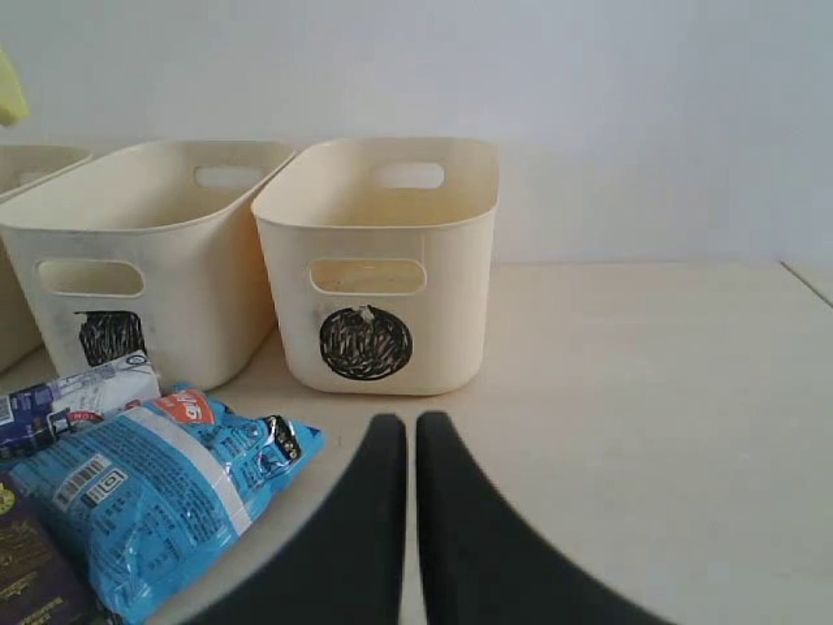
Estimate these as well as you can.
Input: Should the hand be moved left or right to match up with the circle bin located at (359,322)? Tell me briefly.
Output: Left, I think.
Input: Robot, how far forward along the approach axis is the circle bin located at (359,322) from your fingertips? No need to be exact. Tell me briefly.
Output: Around 314 mm forward.
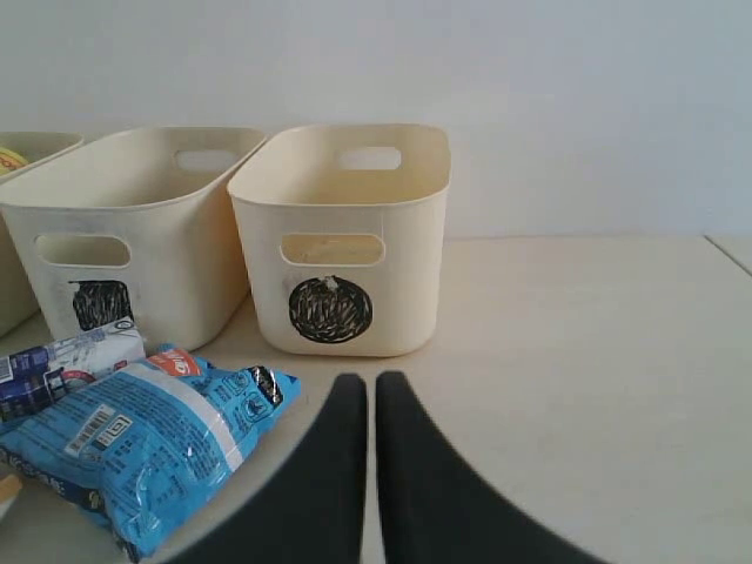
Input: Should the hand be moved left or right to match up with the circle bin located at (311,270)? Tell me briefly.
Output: Left, I think.
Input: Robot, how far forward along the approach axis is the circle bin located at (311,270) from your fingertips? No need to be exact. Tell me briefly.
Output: Around 313 mm forward.
